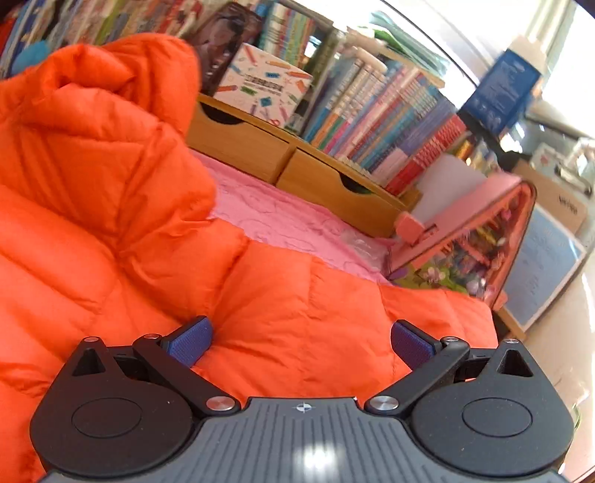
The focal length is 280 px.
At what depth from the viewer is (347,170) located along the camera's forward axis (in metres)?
0.424

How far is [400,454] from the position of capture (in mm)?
40

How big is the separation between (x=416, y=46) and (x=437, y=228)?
360 mm

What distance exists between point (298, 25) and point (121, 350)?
1.606 ft

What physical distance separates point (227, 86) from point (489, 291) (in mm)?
465

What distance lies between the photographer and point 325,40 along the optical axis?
36.0 centimetres

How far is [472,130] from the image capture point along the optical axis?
0.427 m

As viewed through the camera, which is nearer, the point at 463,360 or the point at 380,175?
the point at 463,360

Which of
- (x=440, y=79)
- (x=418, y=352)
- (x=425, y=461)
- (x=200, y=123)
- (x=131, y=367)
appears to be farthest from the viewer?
(x=440, y=79)

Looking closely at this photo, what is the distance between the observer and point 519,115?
37.4cm

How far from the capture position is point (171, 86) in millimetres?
173

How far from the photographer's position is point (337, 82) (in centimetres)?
37.1

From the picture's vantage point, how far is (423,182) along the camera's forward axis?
47.2 centimetres

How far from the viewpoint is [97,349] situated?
6.9 cm

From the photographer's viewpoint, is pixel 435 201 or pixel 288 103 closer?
pixel 288 103

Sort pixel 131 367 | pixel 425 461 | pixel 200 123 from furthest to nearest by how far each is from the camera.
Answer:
1. pixel 200 123
2. pixel 131 367
3. pixel 425 461

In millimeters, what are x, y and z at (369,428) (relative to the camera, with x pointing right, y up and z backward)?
(13, -35, -48)

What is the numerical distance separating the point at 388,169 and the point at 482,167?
182 millimetres

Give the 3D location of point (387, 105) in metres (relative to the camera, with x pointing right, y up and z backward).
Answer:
(0.139, 0.252, -0.402)

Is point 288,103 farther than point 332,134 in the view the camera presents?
No

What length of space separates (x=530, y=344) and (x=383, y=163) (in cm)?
41.6

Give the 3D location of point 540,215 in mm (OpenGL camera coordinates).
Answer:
(415, 73, -354)

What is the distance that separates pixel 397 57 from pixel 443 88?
0.144 metres
